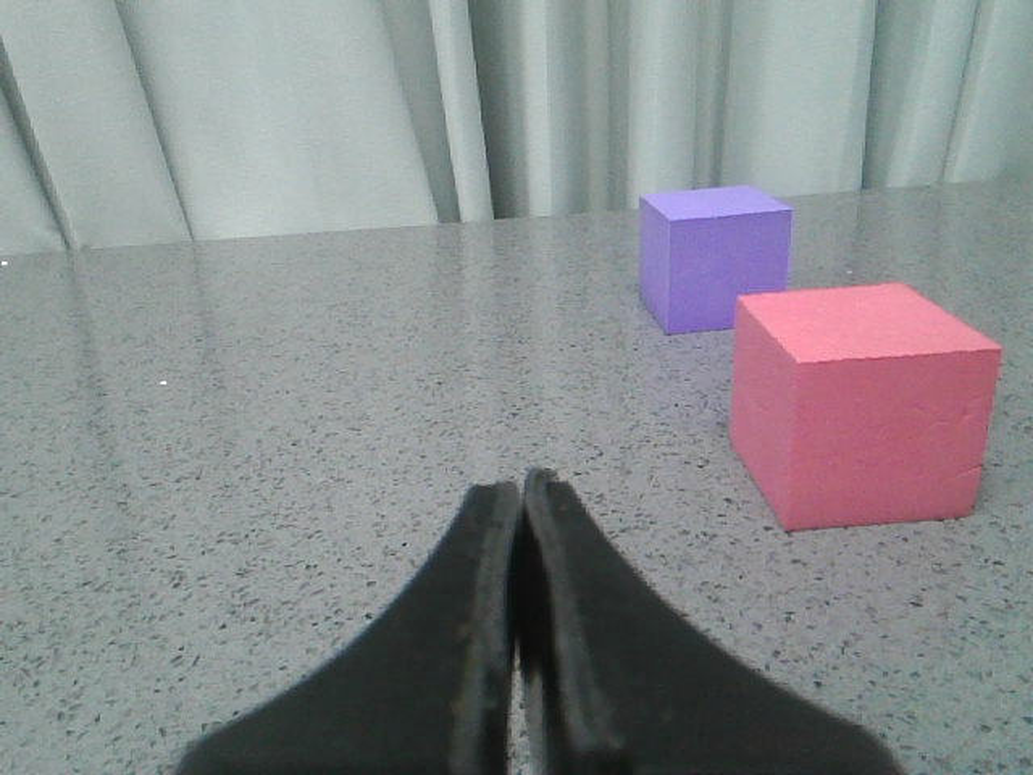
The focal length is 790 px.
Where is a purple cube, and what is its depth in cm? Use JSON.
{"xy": [714, 254], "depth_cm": 38.7}
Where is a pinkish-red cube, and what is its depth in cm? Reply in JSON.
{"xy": [859, 404], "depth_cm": 23.4}
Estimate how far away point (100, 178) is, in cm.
60.1
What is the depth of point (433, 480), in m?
0.290
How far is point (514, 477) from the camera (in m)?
0.290
